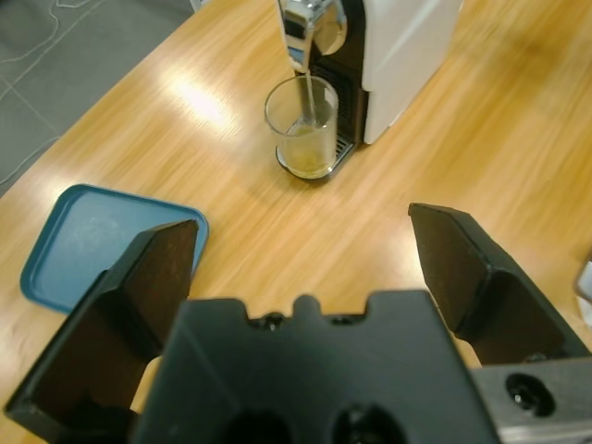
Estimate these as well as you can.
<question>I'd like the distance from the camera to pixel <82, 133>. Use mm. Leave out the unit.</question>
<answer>435</answer>
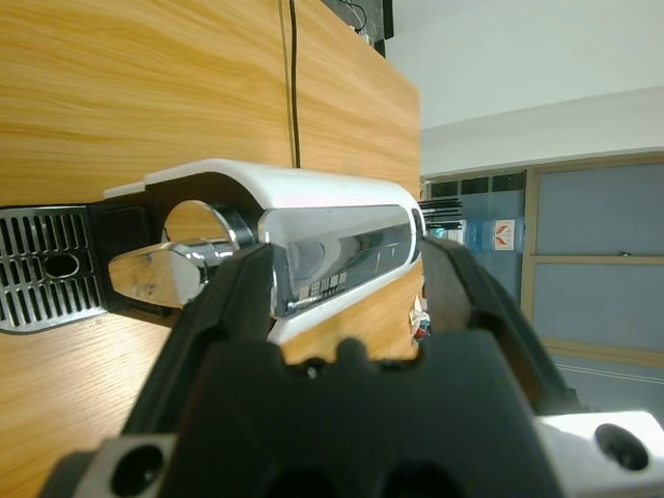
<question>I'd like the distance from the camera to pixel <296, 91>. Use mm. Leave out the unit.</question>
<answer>447</answer>
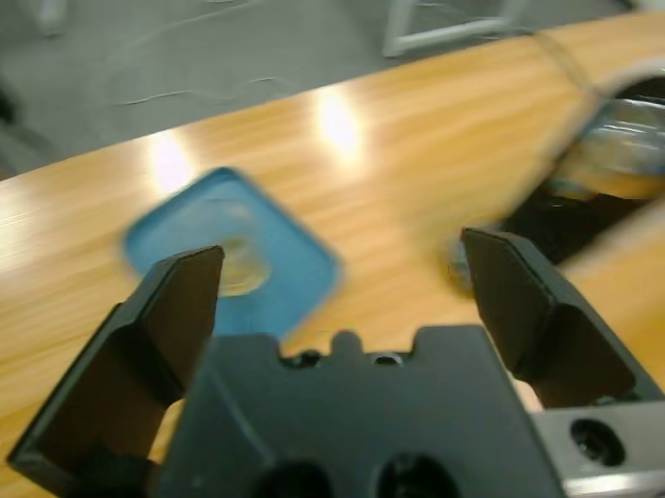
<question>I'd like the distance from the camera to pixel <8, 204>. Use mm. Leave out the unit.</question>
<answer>387</answer>
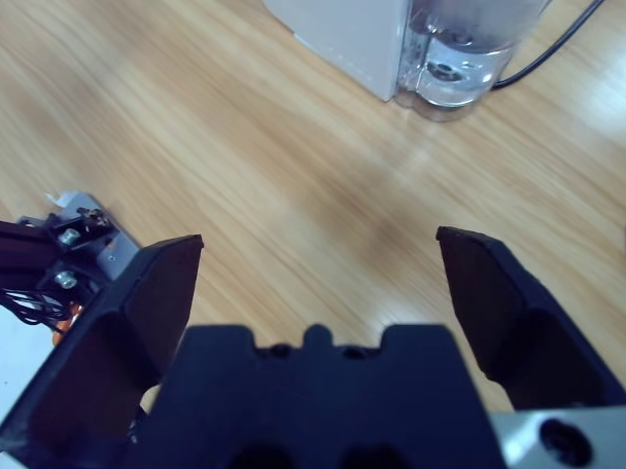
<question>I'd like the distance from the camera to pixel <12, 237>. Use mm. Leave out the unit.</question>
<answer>249</answer>
